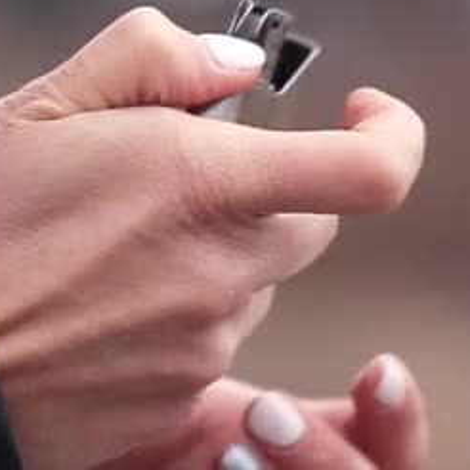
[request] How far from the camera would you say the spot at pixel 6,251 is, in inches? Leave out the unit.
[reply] 20.9
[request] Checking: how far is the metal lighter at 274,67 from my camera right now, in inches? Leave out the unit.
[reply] 21.9
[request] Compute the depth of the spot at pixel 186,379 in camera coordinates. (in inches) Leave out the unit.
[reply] 21.2
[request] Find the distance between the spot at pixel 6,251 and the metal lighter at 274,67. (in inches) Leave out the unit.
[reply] 3.2
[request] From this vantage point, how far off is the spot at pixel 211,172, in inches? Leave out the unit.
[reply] 20.5
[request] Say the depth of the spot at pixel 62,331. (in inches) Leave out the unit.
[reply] 21.0
